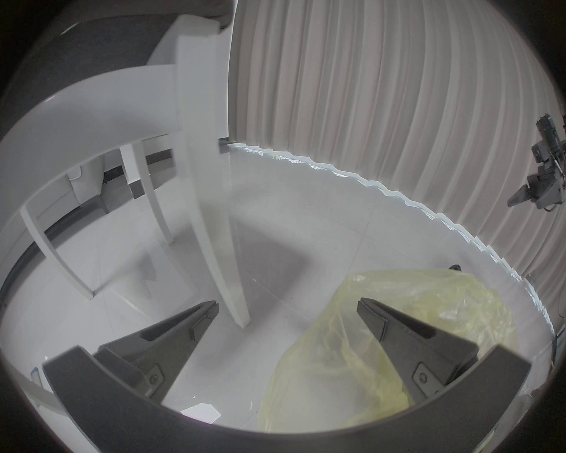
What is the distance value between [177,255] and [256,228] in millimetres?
281

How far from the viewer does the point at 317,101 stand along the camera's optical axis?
1.01 metres

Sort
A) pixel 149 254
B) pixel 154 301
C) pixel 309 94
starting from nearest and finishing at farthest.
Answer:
1. pixel 154 301
2. pixel 149 254
3. pixel 309 94

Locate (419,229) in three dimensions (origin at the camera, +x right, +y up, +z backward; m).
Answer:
(0.750, -0.010, -0.669)

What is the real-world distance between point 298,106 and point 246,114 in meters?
0.64

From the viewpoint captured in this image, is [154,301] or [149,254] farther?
[149,254]

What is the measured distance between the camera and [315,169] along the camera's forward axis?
118.6cm

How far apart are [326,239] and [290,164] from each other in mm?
882

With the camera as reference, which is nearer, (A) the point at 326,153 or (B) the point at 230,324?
(B) the point at 230,324

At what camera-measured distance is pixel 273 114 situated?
1.23 metres

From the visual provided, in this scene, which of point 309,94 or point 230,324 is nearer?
point 230,324

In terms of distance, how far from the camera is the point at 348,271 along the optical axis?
0.43 metres

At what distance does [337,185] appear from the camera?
3.146ft

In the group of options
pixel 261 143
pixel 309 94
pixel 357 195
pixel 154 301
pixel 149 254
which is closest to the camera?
pixel 154 301

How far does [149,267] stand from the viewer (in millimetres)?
361

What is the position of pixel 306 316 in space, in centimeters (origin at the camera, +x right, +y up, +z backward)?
(5.4, -20.7, -32.4)

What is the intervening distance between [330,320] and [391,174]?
1.09 meters

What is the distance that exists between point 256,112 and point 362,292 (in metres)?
1.70

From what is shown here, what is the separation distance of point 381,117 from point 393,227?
77.0 cm

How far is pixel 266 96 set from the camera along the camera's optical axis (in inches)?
45.31

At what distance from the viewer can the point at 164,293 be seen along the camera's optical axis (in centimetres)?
31.2

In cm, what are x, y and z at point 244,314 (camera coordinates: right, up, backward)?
(-7.2, -16.2, -25.5)

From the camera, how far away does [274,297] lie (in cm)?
35.5
